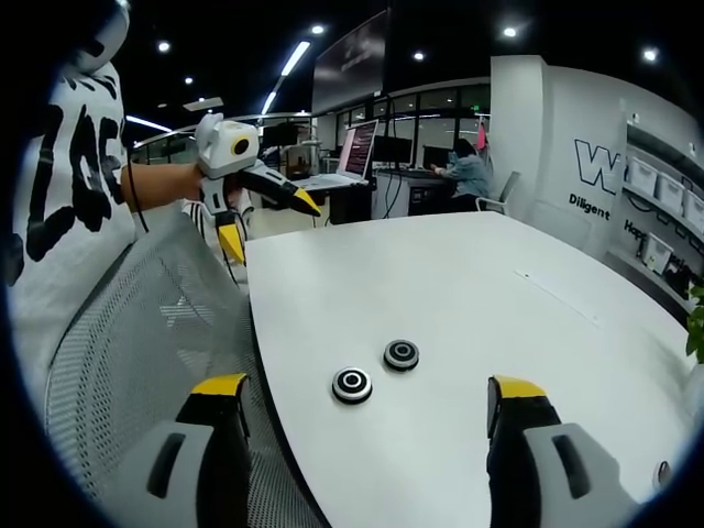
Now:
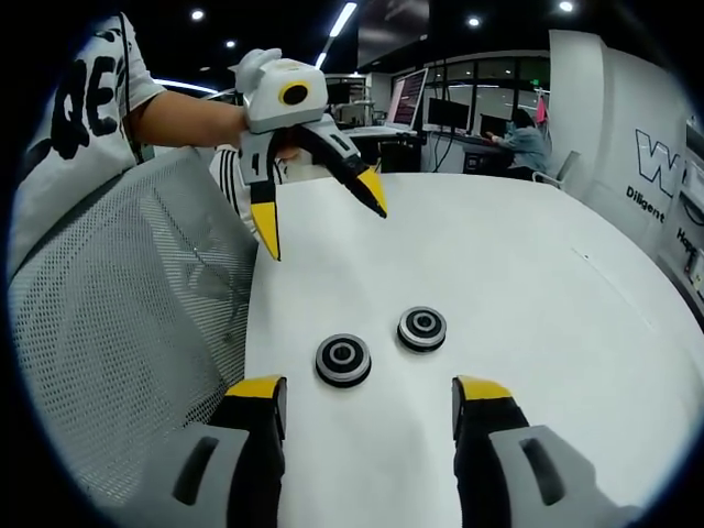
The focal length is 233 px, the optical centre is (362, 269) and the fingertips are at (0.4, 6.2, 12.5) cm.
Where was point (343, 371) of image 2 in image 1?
[354, 391]
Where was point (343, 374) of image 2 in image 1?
[354, 394]
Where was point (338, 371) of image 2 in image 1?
[350, 392]
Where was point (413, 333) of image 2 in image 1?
[395, 359]
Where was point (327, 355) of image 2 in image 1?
[341, 382]
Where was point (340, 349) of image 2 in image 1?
[350, 377]
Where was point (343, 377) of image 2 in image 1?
[355, 396]
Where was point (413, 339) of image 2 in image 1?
[396, 362]
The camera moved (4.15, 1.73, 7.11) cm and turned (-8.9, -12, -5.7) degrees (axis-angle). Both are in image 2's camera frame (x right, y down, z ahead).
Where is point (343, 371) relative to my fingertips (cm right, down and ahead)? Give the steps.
Match in image 1: (354, 391)
Lens distortion: small
Without the rotation = (354, 391) rotated by (8.9, 12, 5.7) degrees = (392, 350)
Disparity in x = 392 - 343 = 49 px
Pixels from centre = 392 - 362 = 30 px
Depth = (focal length × move right - pixels from centre × move ahead) / disparity = (233 × 4.15 - 30 × 7.11) / 49 = (966.95 - 213.3) / 49 = 753.65 / 49 = 15.4 cm
Right of the camera ≈ -1.4 cm
Down from the camera ≈ 7.2 cm
From the fingertips = (right, down, depth) - fingertips = (-1.4, 7.2, 15.4) - (0.4, 6.2, 12.5) = (-1.8, 1.0, 2.9) cm
Between the fingers? no
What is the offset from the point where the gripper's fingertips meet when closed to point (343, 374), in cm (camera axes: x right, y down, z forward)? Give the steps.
Match in image 1: (354, 394)
Lens distortion: small
Without the rotation = (354, 394) rotated by (8.9, 12, 5.7) degrees = (392, 353)
Disparity in x = 392 - 343 = 49 px
Pixels from centre = 392 - 362 = 30 px
Depth = (focal length × move right - pixels from centre × move ahead) / disparity = (233 × 4.15 - 30 × 7.11) / 49 = (966.95 - 213.3) / 49 = 753.65 / 49 = 15.4 cm
Right of the camera ≈ -1.4 cm
Down from the camera ≈ 7.5 cm
From the fingertips = (right, down, depth) - fingertips = (-1.4, 7.5, 15.4) - (0.4, 6.2, 12.5) = (-1.8, 1.3, 2.9) cm
Between the fingers? no
